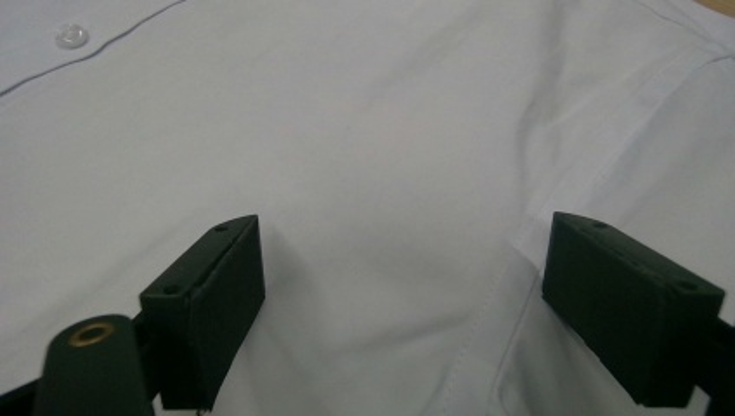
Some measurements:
**Between the spot at (286, 96) and the spot at (723, 267), which is at greater depth?**
The spot at (286, 96)

**Between the spot at (286, 96) and the spot at (723, 267), how far is it?**
Roughly 14.6 cm

**What distance separates the spot at (335, 122) from the camera?**
Roughly 13.2 cm

